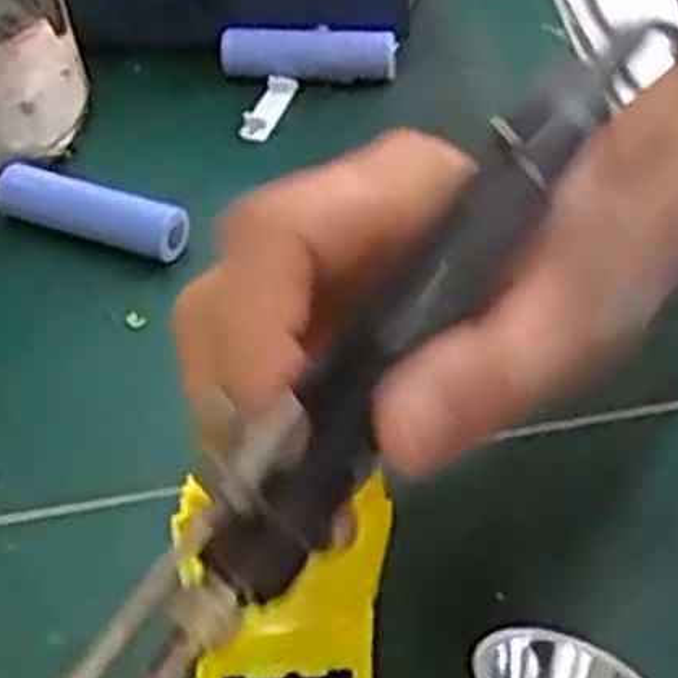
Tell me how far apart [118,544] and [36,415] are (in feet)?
0.19

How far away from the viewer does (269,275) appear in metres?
0.23

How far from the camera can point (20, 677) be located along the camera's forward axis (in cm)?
30.6

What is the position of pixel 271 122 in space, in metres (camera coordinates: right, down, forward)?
(-0.025, -0.080, 0.442)

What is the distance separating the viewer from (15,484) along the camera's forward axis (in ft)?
1.14

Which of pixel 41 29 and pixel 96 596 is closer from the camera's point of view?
pixel 96 596

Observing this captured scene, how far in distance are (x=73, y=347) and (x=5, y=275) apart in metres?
0.04

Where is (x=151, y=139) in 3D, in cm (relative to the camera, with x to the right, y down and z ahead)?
(-6.9, -7.3, 44.1)

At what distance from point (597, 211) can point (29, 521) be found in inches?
6.75

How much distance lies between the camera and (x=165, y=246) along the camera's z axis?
39.5cm

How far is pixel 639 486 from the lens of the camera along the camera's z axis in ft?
1.12

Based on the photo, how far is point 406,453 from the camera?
22.6cm

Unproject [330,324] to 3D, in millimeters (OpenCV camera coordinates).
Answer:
(-1, -3, 229)

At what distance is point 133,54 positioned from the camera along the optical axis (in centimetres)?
47.1

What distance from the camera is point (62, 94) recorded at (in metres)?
0.43

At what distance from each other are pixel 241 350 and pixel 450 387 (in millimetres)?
40

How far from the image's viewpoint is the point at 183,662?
0.23 meters

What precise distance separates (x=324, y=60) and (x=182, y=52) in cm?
5.9

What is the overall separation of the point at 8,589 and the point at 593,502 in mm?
156
